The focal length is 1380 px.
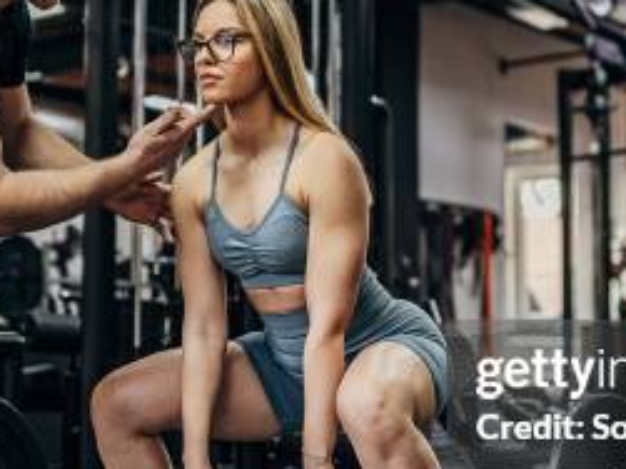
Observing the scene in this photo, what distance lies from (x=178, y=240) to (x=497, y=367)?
4.10m

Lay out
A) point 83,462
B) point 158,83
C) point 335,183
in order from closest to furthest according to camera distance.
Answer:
point 335,183 → point 83,462 → point 158,83

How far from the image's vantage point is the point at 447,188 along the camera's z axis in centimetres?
971

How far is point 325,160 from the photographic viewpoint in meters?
2.23

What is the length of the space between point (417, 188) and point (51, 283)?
2561 millimetres

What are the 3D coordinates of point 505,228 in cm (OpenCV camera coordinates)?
(150, -5, 1081)

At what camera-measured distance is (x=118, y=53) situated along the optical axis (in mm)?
4326

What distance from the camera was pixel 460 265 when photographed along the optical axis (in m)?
9.94

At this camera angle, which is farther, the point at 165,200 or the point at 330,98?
the point at 330,98

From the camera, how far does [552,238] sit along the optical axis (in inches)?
486

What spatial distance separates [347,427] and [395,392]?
0.29 feet

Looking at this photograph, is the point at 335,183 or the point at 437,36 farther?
the point at 437,36

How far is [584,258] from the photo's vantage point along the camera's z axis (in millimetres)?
12212

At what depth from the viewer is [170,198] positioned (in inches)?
96.5

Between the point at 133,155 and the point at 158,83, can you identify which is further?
the point at 158,83

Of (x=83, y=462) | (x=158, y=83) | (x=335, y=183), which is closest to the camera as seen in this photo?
(x=335, y=183)

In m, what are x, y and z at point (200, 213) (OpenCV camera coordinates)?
(-0.19, -0.04, 2.35)

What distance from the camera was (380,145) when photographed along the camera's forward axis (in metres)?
5.04

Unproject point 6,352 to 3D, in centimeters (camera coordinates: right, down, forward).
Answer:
(-99, 38, 445)

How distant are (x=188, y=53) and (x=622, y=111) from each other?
10.1 metres

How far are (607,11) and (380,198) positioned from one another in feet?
16.2

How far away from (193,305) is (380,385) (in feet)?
1.23

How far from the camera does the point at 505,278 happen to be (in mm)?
11156
